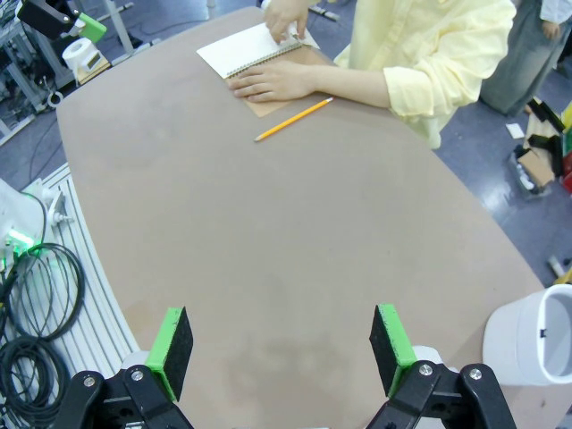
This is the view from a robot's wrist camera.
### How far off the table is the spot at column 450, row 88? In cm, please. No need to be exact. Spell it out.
Eight centimetres

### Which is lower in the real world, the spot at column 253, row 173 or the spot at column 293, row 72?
The spot at column 253, row 173

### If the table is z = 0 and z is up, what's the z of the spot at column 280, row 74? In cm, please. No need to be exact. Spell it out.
Three centimetres

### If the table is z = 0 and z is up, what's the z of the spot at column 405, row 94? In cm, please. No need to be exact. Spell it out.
Five centimetres

